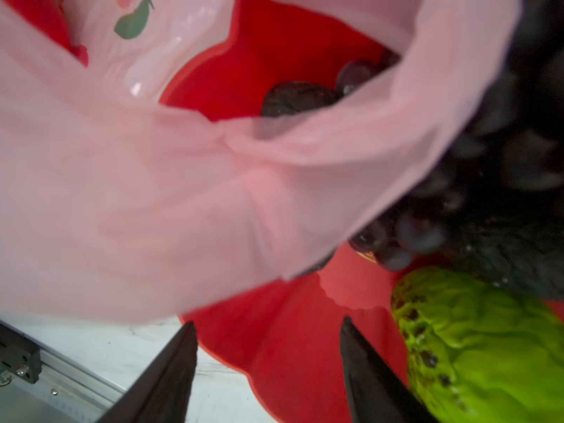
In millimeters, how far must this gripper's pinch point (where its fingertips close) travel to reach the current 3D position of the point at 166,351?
39

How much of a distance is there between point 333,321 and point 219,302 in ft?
0.27

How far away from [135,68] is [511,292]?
0.737 feet

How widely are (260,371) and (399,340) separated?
0.09 metres

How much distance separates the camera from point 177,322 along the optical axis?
0.708 ft

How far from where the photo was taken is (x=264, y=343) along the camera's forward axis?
0.15 m

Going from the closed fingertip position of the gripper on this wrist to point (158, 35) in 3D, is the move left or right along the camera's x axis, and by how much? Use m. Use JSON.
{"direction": "left", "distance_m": 0.067}

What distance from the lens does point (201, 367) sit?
23.4 cm

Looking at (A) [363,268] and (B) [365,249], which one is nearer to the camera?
(B) [365,249]

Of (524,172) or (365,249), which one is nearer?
(524,172)

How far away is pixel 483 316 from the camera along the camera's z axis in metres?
0.11

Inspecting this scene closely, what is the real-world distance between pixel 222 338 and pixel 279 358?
0.04 metres

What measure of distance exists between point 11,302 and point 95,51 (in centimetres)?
29.0

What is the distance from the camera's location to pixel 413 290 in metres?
0.13

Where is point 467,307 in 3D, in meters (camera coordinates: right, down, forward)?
(0.081, 0.039, 0.110)

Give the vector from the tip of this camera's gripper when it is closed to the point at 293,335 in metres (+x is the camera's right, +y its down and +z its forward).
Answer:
(0.012, 0.030, 0.064)

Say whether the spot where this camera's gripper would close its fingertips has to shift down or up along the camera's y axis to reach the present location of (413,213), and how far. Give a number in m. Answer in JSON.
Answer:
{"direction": "up", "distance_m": 0.047}

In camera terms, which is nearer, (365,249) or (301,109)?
(301,109)

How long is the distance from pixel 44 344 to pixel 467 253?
428 mm

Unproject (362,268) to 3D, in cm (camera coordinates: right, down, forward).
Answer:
(5.3, 3.5, 16.1)

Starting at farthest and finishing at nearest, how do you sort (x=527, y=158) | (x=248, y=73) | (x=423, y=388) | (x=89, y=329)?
1. (x=89, y=329)
2. (x=423, y=388)
3. (x=248, y=73)
4. (x=527, y=158)

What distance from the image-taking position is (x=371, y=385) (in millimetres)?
68

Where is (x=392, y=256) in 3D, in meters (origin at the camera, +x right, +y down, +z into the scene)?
(0.051, 0.019, 0.115)

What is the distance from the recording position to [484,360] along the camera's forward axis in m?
0.10

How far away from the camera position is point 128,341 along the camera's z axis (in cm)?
24.0

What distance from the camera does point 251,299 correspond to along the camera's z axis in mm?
155

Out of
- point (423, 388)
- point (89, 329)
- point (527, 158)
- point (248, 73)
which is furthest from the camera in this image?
point (89, 329)
